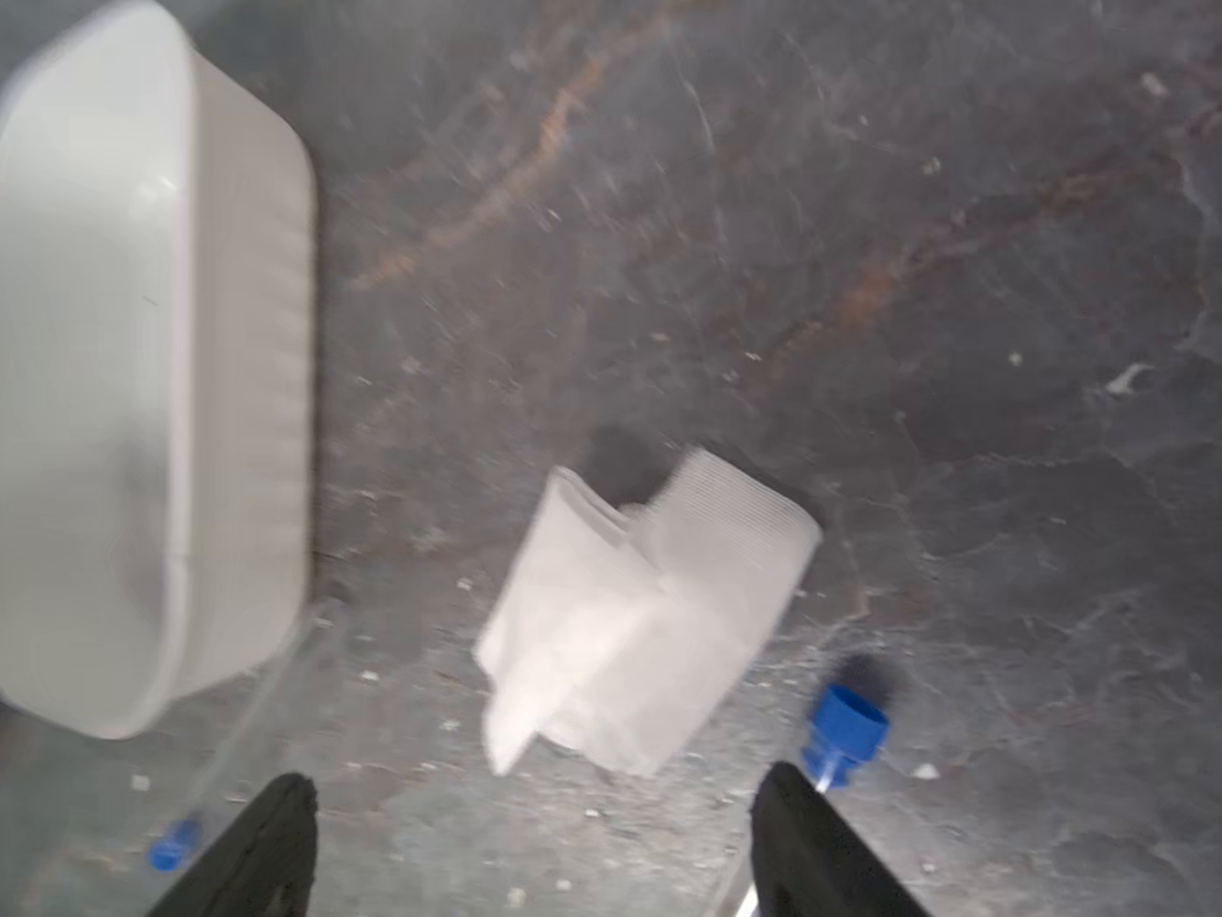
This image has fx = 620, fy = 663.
In the robot's view, is the white cloth seen at (645, 597) wider than 13 cm? no
The blue cap seen at (846, 731) is where the white cloth seen at (645, 597) has to end up. Which way does it move, left or right? right
